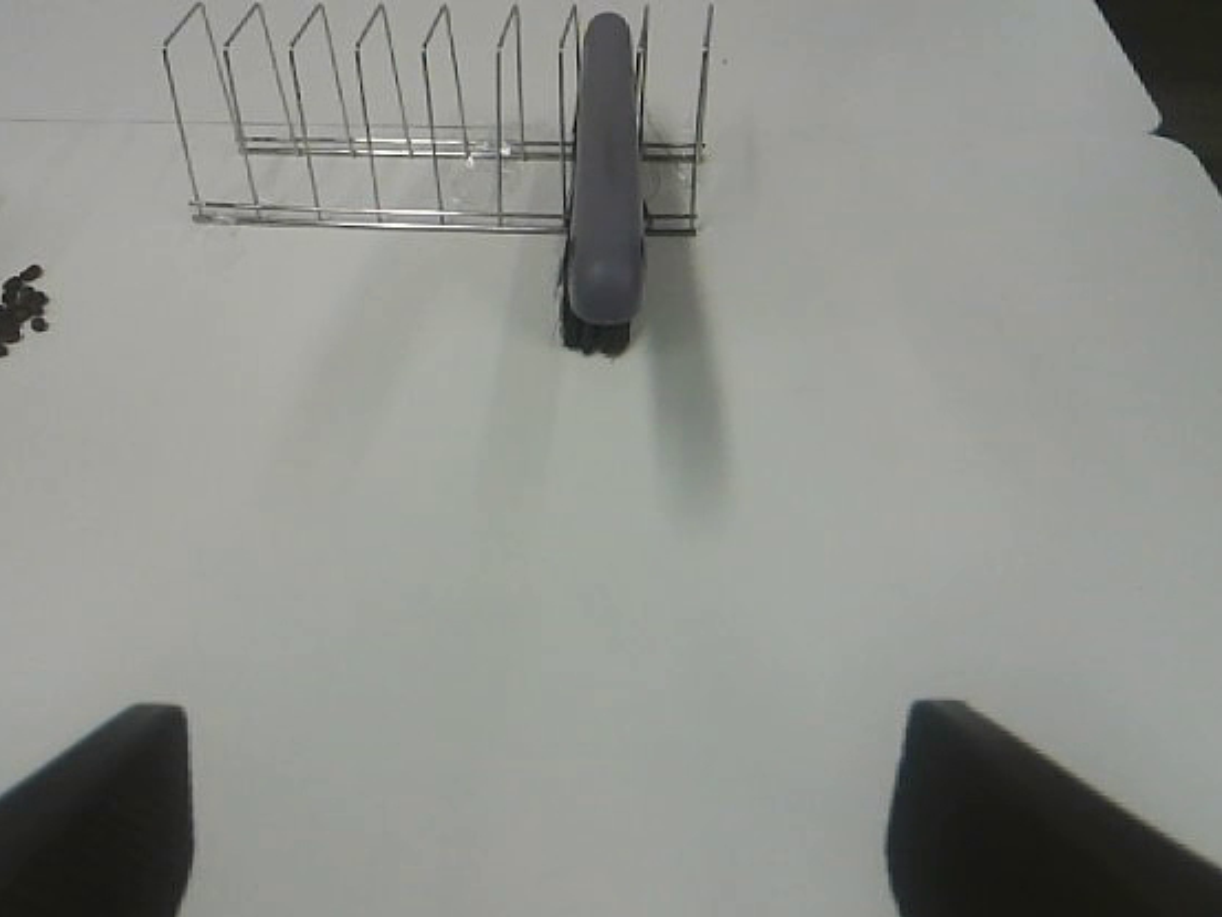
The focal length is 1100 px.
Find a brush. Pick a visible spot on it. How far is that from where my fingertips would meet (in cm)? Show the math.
Where the fingertips would meet: pixel (543, 779), depth ≈ 12.0 cm
Brush: pixel (604, 175), depth ≈ 49.6 cm
Forward = object depth − fingertip depth = 49.6 − 12.0 = 37.6 cm
Right of the fingertips ≈ 2.8 cm
Down from the fingertips ≈ -17.3 cm
Total distance = √(forward² + right² + down²) = √(37.6² + 2.8² + (-17.3)²) = 41.5 cm
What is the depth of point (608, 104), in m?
0.545
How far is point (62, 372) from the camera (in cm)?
56.4
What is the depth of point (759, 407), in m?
0.530
